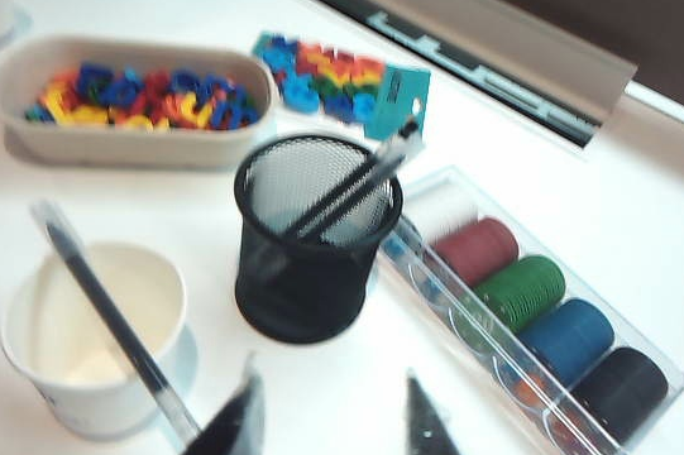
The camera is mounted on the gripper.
Suppose the paper cup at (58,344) gets nudged to the left in the picture; would it end up more centred?
No.
Suppose the paper cup were carried across to the other side of the gripper. Would the gripper then be to the right of it, as the camera sees it?
No.
